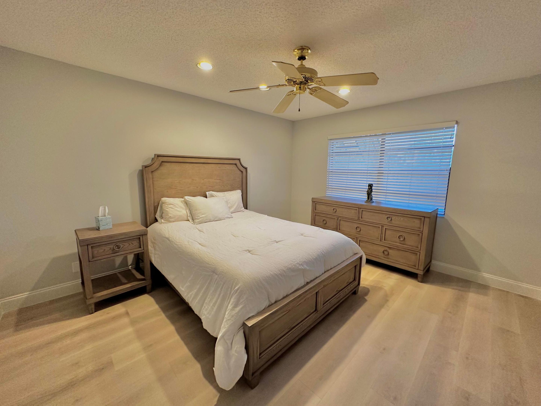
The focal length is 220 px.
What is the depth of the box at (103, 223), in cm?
236.8
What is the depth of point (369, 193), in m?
3.377
